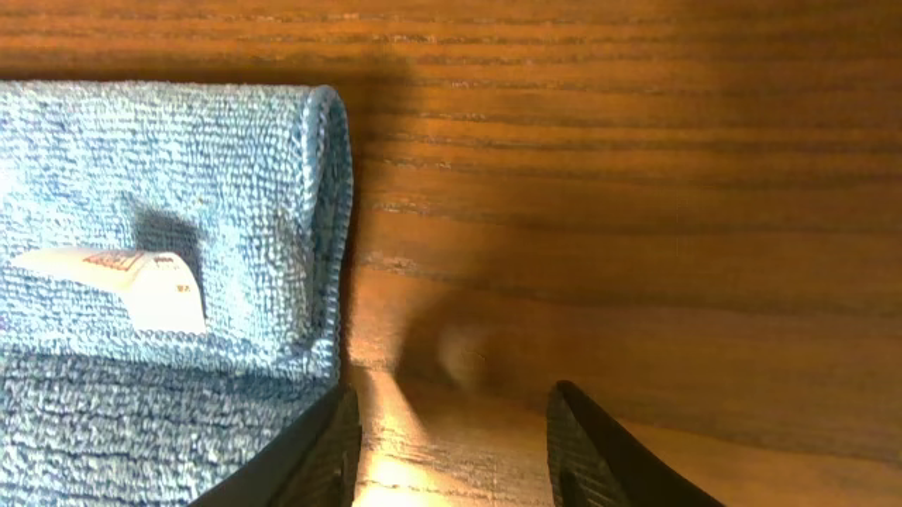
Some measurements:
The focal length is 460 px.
**What is the projected distance from the fingertips to the white label at pixel x=148, y=276 along the approach direction?**
0.010 metres.

**Relative to the hand, does the white label at pixel x=148, y=276 fall on the left or right?
Options: right | left**
left

